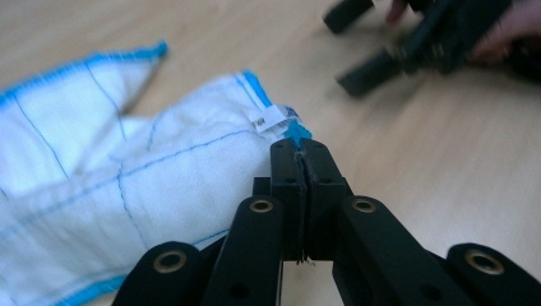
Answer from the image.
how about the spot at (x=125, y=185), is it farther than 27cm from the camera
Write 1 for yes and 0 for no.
0

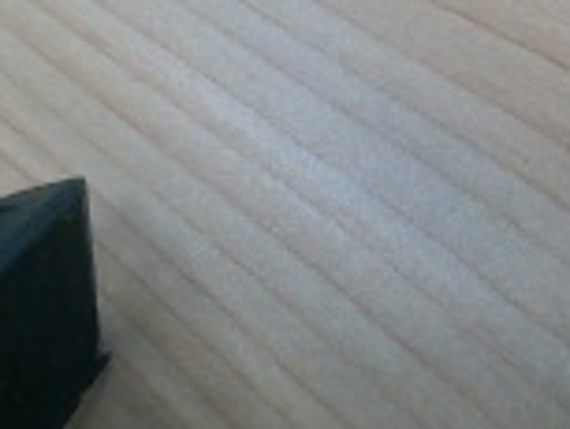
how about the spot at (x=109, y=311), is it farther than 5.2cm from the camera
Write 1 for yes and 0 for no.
1

